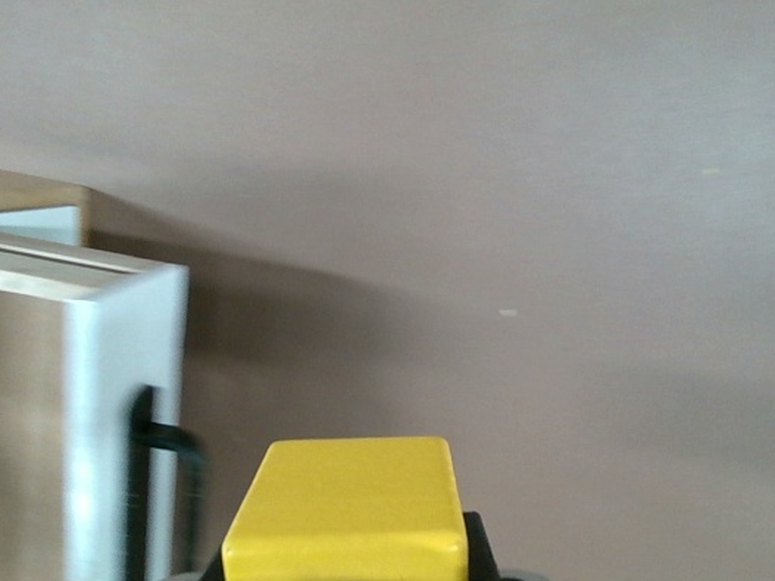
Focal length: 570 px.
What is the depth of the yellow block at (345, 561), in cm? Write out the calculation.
Physical size ~ 5.4 cm
Endpoints: (224, 564), (467, 558)
Size in pixels = sqrt((467 - 224)**2 + (564 - 558)**2) = 243 px
Distance = focal length * physical size / size in pixels = 570 * 5.4 / 243 = 12.7 cm
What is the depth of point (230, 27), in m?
0.367
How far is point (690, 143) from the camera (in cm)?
34.9
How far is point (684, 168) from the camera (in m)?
0.354
